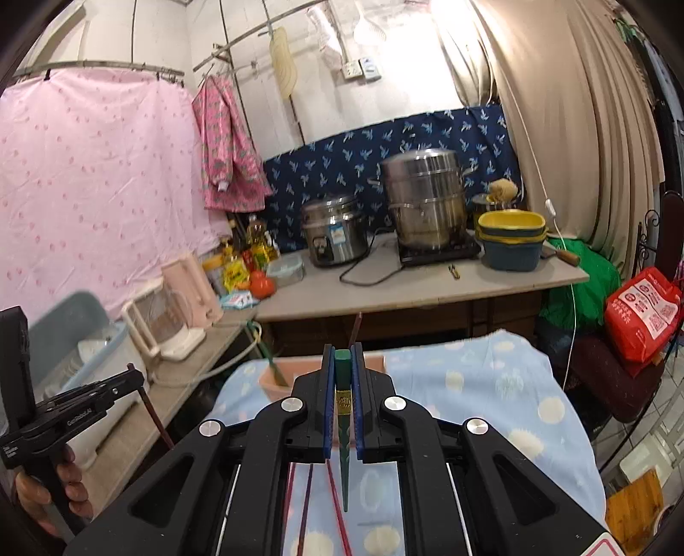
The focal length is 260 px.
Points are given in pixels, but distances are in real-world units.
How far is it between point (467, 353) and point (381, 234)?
89.1 centimetres

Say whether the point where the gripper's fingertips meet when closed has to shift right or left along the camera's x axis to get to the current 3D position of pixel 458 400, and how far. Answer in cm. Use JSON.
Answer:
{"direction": "right", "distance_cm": 19.0}

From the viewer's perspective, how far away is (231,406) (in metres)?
0.510

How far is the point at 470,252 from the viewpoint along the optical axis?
80.6cm

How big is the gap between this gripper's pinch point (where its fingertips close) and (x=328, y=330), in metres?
0.824

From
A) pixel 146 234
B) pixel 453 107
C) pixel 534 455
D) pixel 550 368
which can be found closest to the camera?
pixel 534 455

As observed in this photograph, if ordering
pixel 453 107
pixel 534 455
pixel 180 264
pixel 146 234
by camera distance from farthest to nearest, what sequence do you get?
pixel 453 107, pixel 146 234, pixel 180 264, pixel 534 455

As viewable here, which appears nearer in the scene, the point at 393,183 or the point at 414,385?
the point at 414,385

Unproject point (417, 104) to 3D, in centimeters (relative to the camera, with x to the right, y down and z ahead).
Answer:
(34.6, -86.8, 100.1)

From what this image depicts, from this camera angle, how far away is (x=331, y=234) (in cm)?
97.3

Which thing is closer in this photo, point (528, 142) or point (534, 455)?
point (534, 455)

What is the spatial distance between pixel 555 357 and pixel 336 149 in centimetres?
128.8

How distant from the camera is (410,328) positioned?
850mm

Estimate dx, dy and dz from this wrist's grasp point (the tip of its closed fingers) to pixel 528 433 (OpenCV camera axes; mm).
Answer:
(271, 177, 147)

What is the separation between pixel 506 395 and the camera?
1.154 feet

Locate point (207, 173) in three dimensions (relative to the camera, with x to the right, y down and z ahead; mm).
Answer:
(-612, -515, 1003)

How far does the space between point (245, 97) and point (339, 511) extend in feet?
5.504

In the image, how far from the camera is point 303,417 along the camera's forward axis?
72mm

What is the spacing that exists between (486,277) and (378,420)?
29.19 inches

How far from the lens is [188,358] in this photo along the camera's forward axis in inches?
24.92

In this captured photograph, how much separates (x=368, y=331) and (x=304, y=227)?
46.3 cm

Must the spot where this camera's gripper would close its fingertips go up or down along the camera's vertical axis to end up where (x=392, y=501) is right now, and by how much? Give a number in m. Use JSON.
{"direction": "down", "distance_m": 0.255}

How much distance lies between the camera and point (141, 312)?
0.586m

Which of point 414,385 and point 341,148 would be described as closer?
point 414,385

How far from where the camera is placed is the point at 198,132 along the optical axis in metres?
1.012

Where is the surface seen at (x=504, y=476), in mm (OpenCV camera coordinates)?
(41, 48, 46)

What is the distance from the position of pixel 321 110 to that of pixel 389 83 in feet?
1.194
